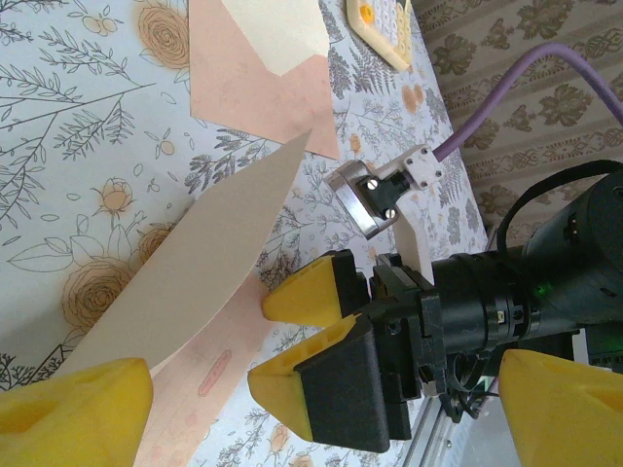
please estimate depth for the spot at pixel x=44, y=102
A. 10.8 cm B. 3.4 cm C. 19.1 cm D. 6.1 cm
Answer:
C
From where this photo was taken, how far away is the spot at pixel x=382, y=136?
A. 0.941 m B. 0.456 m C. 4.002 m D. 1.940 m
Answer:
B
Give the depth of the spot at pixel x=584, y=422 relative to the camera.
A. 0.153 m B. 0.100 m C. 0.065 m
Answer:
C
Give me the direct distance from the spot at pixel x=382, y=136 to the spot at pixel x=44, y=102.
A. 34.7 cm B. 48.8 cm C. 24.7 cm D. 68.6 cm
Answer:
A
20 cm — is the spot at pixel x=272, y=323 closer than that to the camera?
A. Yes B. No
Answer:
B
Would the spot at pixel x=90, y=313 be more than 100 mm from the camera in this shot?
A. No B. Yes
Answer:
B
